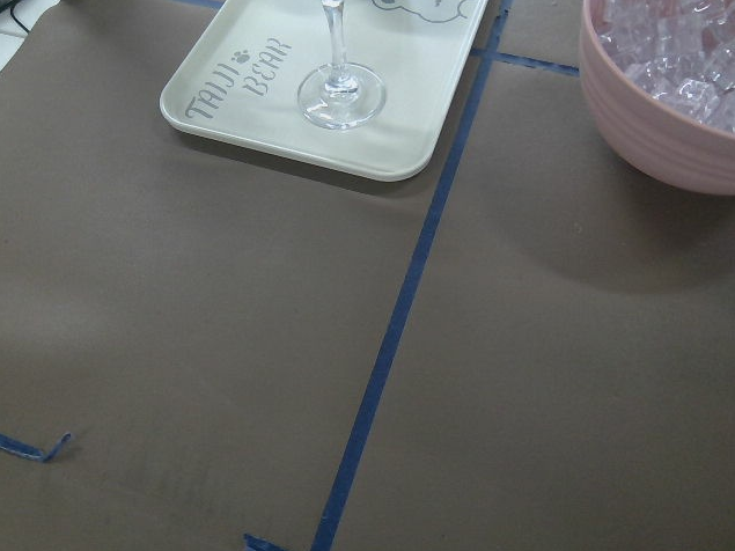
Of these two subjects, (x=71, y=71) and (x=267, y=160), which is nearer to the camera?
(x=267, y=160)

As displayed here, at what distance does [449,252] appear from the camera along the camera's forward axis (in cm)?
36.3

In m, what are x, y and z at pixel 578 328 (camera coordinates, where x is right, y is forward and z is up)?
(0.131, 0.334, -0.033)

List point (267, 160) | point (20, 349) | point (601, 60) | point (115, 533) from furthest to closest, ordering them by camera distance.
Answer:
point (267, 160) → point (20, 349) → point (601, 60) → point (115, 533)

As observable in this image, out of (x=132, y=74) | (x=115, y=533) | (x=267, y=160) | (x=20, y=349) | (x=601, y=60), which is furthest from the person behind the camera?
(x=132, y=74)

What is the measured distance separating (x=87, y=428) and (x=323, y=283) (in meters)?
0.166

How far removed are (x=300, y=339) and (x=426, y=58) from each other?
26.4 cm

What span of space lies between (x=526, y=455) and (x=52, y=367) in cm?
29.2

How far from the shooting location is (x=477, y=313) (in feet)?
1.122

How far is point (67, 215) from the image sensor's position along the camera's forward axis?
393 mm

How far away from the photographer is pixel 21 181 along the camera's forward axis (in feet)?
1.344

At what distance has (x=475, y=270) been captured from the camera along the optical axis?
14.02 inches

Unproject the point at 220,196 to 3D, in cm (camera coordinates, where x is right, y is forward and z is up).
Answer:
(-10.8, 39.5, 5.8)

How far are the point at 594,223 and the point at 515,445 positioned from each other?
0.163m

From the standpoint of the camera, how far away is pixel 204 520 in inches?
11.50

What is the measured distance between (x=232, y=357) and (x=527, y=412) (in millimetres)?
181

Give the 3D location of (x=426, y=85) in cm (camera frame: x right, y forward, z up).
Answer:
(4.8, 43.5, 15.4)

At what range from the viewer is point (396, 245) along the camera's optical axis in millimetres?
368

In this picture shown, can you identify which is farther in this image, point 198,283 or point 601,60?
point 198,283

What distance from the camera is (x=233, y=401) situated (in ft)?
1.058

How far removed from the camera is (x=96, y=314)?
354mm

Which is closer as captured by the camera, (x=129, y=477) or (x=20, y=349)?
(x=129, y=477)

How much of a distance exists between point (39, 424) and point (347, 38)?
37.3 cm
